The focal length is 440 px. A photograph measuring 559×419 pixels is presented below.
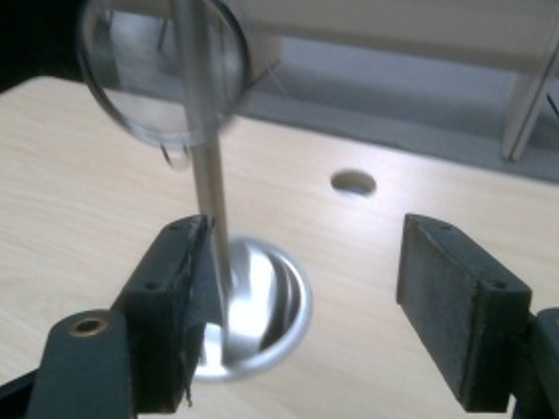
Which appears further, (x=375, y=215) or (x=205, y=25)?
(x=375, y=215)

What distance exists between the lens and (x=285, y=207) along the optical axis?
0.446m

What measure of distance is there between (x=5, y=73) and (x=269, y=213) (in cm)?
119.4

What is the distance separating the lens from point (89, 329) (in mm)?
66

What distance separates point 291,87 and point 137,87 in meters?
2.000

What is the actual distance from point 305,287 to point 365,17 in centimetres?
141.0

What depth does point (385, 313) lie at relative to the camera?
352 mm

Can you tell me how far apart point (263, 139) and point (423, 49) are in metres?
1.218

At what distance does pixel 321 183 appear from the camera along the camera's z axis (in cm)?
47.6

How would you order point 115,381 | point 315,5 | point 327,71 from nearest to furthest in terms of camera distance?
1. point 115,381
2. point 315,5
3. point 327,71

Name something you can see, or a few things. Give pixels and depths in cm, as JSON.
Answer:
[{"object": "blurred strainer", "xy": [163, 59], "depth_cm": 19.6}]

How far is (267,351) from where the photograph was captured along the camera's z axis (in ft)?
1.046

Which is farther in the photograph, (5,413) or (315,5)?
(315,5)

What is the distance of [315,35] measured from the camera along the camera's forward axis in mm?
1633

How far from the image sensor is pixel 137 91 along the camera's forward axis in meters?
0.200

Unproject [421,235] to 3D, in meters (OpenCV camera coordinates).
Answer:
(0.030, 0.006, 0.092)

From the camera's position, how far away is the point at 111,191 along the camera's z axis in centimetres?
46.4

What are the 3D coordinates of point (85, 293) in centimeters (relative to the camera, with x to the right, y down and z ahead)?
(-16.5, 7.2, 36.3)
